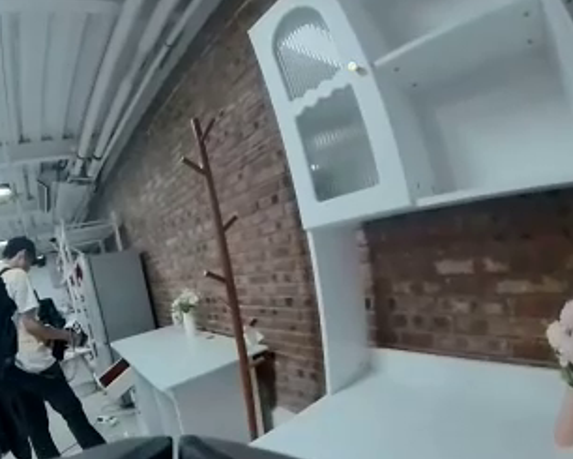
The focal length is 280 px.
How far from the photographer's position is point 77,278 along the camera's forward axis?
2.290m

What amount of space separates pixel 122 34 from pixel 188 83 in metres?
0.502

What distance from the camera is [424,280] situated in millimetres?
937

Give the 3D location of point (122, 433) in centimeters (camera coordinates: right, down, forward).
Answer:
(-118.9, 163.8, 161.2)

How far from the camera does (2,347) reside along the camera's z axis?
0.524ft

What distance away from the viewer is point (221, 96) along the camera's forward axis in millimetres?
1497

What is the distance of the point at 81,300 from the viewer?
2.376 m

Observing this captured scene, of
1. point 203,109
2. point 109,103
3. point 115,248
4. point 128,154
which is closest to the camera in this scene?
point 203,109

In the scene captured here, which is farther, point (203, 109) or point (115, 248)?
point (115, 248)

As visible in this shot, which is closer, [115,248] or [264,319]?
[264,319]

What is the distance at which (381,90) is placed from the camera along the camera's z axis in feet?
2.189

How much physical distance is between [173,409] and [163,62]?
2.106m

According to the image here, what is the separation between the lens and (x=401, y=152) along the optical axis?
658 millimetres

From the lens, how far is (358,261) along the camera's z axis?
1.001 m

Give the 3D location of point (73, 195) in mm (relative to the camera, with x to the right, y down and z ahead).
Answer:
(-2975, -641, 3370)

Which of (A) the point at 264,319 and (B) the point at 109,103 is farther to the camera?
(B) the point at 109,103

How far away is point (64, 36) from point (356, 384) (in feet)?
8.219

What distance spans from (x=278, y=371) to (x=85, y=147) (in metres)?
2.470

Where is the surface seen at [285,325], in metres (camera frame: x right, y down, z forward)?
(0.013, 0.453, 1.359)

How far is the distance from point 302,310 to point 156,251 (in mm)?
1576

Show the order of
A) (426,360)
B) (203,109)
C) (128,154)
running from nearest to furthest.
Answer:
(426,360) < (203,109) < (128,154)

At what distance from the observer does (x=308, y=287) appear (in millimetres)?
1256

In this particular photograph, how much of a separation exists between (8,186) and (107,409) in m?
2.797
